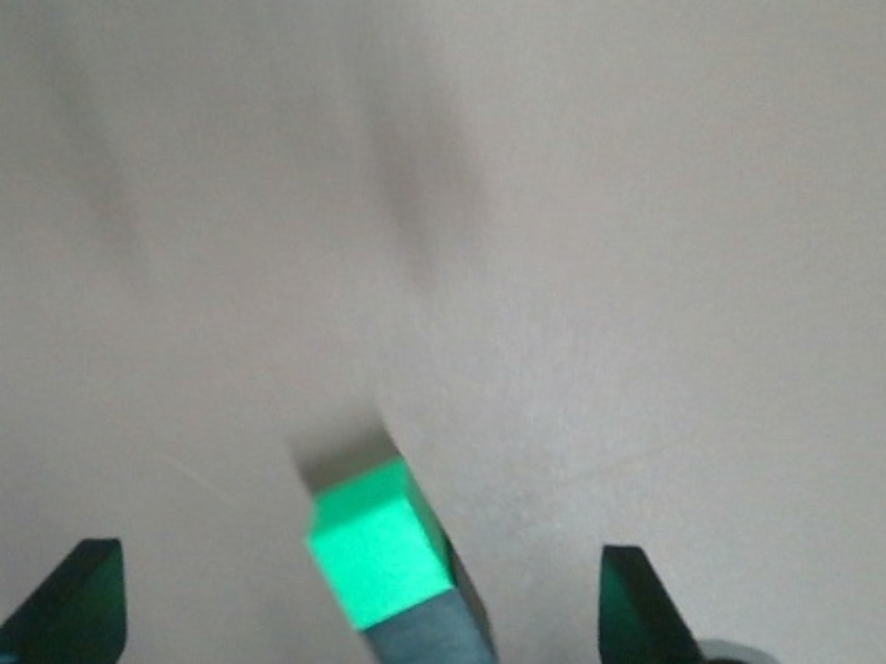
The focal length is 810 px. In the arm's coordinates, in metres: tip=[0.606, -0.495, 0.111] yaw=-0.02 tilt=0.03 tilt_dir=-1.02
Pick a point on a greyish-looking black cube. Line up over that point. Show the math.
Greyish-looking black cube: at (437, 642)
Where the gripper would land: (380, 425)
Gap right in the picture ≈ 0.018 m
Gap up in the picture ≈ -0.073 m
Picture right, in the arm's axes = (cos(yaw), sin(yaw)) = (cos(-0.02), sin(-0.02)) = (1.000, -0.020)
Picture up, in the arm's axes = (-sin(yaw), cos(yaw)) = (0.020, 1.000)
Move = gap right * picture right + gap up * picture up = 0.018 * (1.000, -0.020) + (-0.073) * (0.020, 1.000) = (0.017, -0.073) m
New position = tip + move = (0.606, -0.495) + (0.017, -0.073) = (0.623, -0.568) m
Distance to move = sqrt(0.017^2 + (-0.073)^2) = 0.075 m
Lined up before moving (within 0.02 m)? 0.075 >= 0.02, so no
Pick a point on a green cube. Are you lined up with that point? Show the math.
Green cube: at (377, 541)
Where the gripper would land: (380, 425)
Gap right in the picture ≈ -0.001 m
Gap up in the picture ≈ -0.028 m
Picture right, in the arm's axes = (cos(yaw), sin(yaw)) = (cos(-0.02), sin(-0.02)) = (1.000, -0.020)
Picture up, in the arm's axes = (-sin(yaw), cos(yaw)) = (0.020, 1.000)
Move = gap right * picture right + gap up * picture up = -0.001 * (1.000, -0.020) + (-0.028) * (0.020, 1.000) = (-0.002, -0.028) m
New position = tip + move = (0.606, -0.495) + (-0.002, -0.028) = (0.604, -0.523) m
Distance to move = sqrt((-0.002)^2 + (-0.028)^2) = 0.028 m
Lined up (within 0.02 m)? 0.028 >= 0.02, so no
